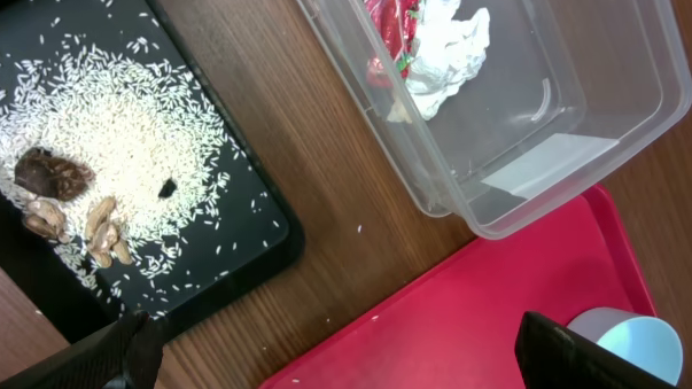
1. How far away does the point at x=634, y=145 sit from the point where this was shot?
Approximately 0.254 meters
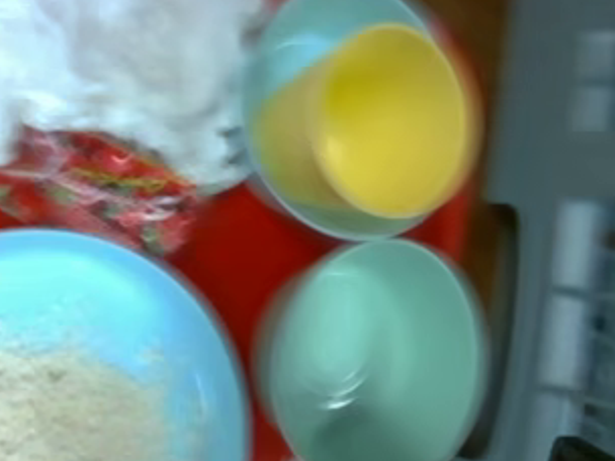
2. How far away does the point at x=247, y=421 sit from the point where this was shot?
Approximately 0.302 meters
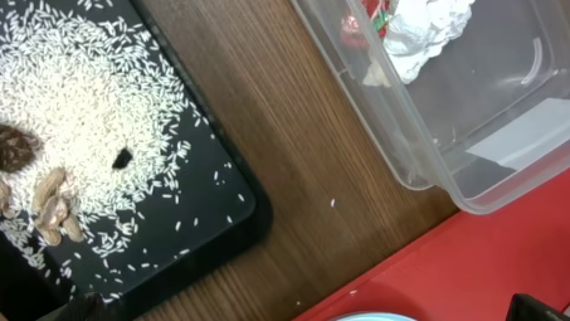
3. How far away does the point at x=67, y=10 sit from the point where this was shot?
Approximately 0.289 meters
